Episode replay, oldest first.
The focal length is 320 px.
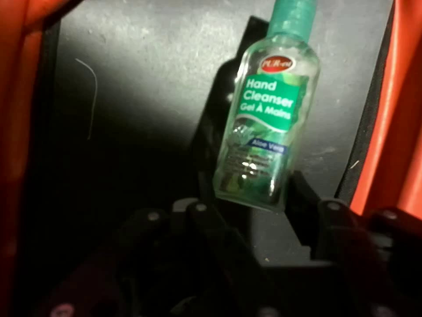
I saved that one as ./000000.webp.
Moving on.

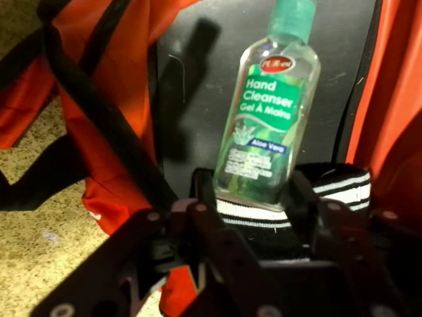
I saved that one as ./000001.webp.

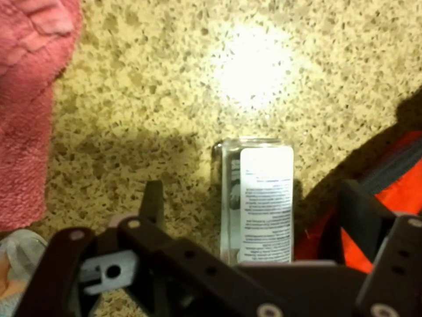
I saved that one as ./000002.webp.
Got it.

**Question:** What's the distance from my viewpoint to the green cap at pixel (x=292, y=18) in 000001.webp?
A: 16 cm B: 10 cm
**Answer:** A

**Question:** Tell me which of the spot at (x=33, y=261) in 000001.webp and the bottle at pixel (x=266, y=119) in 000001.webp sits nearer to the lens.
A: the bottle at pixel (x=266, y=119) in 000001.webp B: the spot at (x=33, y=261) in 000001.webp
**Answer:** A

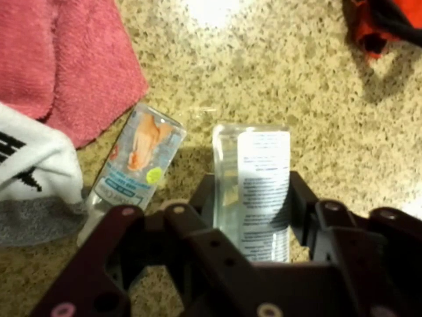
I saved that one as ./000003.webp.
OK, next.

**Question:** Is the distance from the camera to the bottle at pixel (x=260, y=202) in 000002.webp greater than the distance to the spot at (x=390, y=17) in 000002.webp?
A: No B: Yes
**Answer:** A

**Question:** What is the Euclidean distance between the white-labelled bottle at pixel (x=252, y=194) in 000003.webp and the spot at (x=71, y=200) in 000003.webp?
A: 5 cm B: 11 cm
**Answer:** B

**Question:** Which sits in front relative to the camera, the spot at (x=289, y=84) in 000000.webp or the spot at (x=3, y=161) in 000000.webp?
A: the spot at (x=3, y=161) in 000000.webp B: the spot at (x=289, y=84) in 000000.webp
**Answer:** B

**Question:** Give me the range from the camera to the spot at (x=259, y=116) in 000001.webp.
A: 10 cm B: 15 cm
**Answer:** B

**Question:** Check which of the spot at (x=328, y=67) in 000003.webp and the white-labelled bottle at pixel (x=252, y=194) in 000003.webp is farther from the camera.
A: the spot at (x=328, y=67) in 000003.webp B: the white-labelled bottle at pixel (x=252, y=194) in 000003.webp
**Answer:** A

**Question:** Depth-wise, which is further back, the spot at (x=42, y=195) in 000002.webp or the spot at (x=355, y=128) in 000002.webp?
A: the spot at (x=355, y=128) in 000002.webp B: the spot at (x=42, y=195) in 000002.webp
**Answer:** A

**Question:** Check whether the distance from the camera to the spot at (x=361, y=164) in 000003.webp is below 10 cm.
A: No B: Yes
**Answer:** A

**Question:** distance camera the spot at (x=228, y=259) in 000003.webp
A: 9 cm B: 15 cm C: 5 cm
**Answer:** A

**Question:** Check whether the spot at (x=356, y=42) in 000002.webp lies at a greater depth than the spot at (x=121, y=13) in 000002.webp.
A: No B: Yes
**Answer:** B

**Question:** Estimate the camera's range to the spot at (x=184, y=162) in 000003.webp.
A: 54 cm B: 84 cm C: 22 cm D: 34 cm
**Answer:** C

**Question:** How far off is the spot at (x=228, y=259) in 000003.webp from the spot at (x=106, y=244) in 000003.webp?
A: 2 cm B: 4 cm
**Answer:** B

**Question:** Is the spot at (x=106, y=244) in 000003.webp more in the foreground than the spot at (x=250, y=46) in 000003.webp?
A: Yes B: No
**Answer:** A

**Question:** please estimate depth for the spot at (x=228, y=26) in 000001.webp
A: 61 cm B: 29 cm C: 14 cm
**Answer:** B

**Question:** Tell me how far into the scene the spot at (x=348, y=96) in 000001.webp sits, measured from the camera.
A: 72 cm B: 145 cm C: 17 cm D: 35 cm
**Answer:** D

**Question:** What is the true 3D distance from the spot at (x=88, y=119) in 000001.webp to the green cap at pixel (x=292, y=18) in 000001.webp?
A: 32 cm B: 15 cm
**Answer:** B

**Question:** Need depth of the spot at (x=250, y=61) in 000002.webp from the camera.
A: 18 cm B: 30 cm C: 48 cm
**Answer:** A

